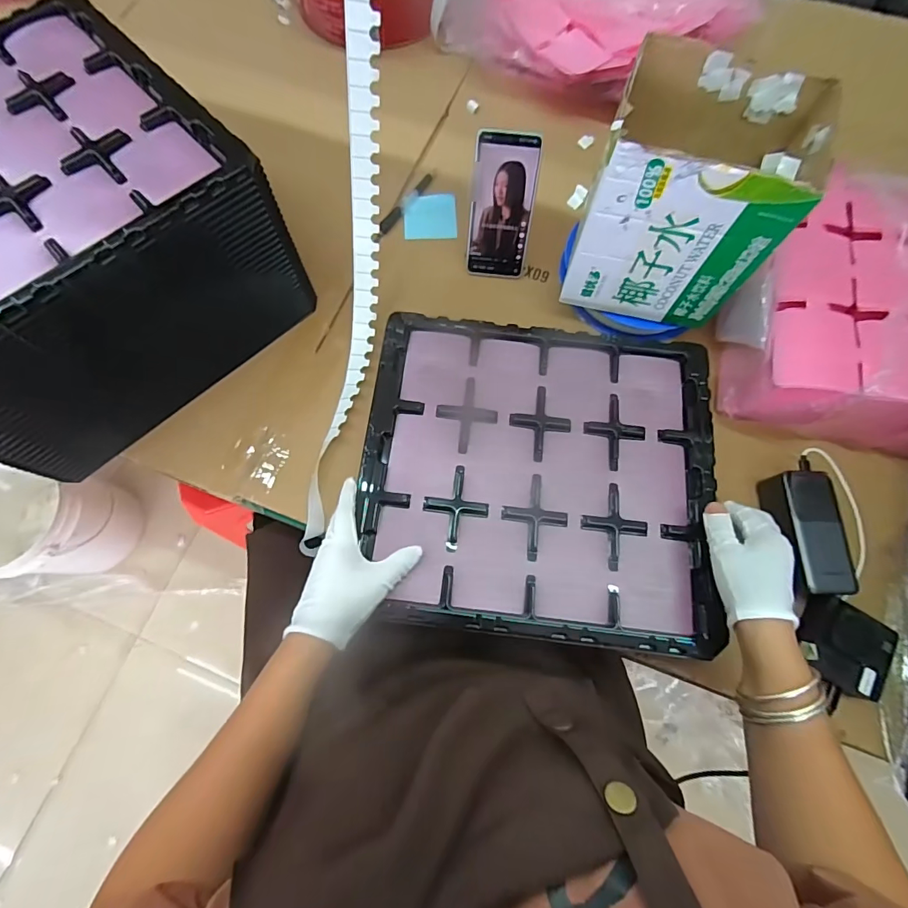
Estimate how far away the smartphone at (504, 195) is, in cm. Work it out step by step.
Opposite edges: (511, 132), (495, 277)
True span across the line of sight ≈ 18.8 cm
Apparent span = √((511 - 495)² + (277 - 132)²) = 146 px
Focal length ≈ 450 px
Depth = focal length · true span / apparent span = 450 · 18.8 / 146 = 57.9 cm
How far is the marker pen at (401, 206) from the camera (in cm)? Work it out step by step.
Opposite edges: (432, 174), (373, 240)
True span across the line of sight ≈ 13.0 cm
Apparent span = √((432 - 373)² + (240 - 174)²) = 89 px
Depth = focal length · true span / apparent span = 450 · 13.0 / 89 = 65.7 cm
